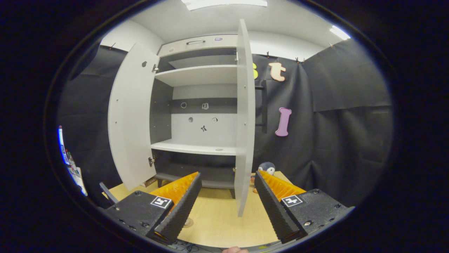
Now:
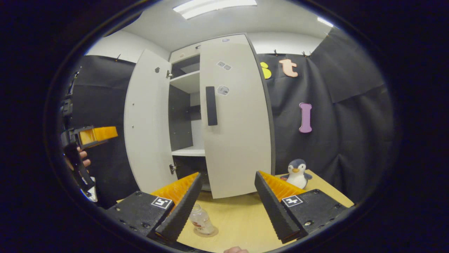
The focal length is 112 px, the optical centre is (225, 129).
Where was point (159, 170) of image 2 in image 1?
[139, 163]
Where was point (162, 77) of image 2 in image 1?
[148, 71]
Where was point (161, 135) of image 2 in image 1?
[142, 129]
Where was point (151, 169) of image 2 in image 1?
[132, 162]
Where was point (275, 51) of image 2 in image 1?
[267, 53]
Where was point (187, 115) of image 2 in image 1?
[168, 108]
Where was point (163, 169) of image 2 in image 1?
[143, 162]
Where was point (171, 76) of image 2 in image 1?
[157, 70]
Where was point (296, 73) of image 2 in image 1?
[283, 78]
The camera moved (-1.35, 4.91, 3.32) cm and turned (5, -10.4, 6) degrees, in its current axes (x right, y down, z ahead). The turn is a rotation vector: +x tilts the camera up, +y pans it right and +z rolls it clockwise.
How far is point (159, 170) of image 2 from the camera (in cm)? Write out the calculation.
In image 1: (139, 163)
Lens distortion: too large to triangulate
Estimated depth ≈ 43.4 cm
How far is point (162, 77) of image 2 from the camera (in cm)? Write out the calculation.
In image 1: (148, 71)
Lens distortion: too large to triangulate
Estimated depth ≈ 46.9 cm
